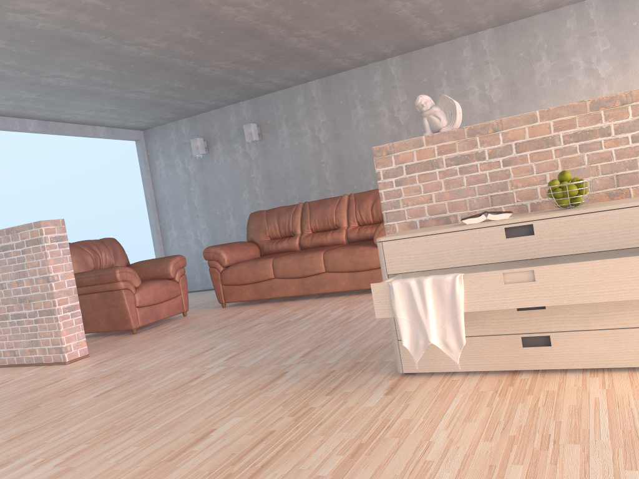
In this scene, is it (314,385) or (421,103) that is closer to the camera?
(314,385)

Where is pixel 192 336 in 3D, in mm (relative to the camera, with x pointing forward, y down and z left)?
(4319, 757, 991)

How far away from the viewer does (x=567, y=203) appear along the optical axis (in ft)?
7.32

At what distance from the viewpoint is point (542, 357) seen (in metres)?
2.14

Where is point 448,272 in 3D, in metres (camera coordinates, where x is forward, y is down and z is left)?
(2.41, 0.15, -0.56)

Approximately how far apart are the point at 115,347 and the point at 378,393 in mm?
2859

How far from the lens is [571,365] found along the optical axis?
210 cm

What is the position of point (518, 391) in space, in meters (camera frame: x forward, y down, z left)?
(2.00, 0.55, -0.72)

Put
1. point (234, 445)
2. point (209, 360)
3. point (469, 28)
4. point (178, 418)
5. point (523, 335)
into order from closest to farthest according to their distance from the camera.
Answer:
point (234, 445) → point (523, 335) → point (178, 418) → point (209, 360) → point (469, 28)

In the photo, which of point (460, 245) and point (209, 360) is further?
point (209, 360)

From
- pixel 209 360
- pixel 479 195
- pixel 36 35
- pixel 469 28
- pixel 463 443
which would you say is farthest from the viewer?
pixel 469 28

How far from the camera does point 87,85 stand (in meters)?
5.61

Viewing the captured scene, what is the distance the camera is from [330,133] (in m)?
6.88

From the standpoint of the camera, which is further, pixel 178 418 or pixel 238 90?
pixel 238 90

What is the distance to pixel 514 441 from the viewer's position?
5.29ft

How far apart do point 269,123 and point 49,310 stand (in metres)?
4.02

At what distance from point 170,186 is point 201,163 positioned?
653 mm

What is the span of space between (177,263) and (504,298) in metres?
4.10

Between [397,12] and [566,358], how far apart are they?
12.6 feet

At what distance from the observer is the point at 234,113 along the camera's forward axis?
24.5 ft

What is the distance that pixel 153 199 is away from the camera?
8.19m

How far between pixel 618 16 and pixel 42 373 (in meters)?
5.98

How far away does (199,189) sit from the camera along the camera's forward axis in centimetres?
784
